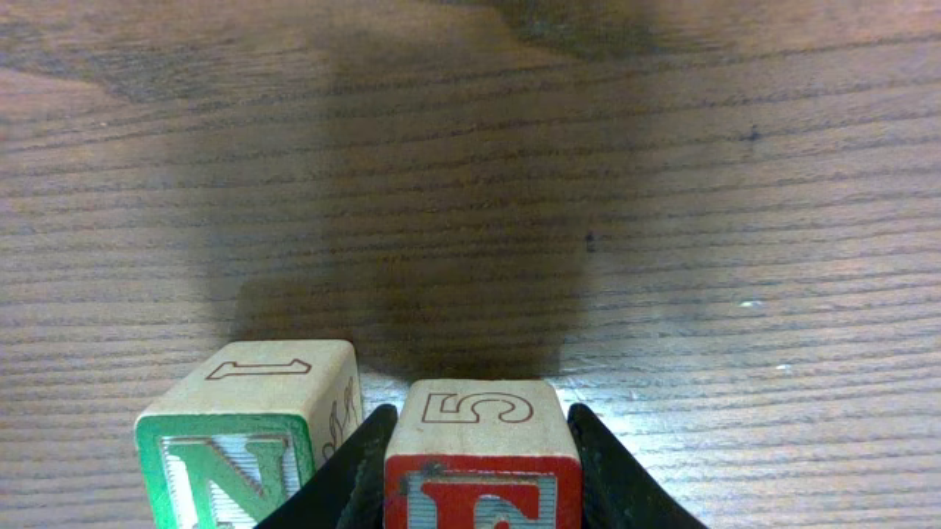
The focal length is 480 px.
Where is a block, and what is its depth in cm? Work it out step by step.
Position in the image: (481, 453)
Edges: (387, 454), (577, 454)
Size in pixels = 577 − 387 = 190 px
True size ≈ 2.9 cm
Depth = focal length × true size ÷ size in pixels = 480 × 2.9 ÷ 190 = 7.3 cm
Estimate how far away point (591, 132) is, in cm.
9.5
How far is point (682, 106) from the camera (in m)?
0.094
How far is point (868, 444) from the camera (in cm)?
11.1
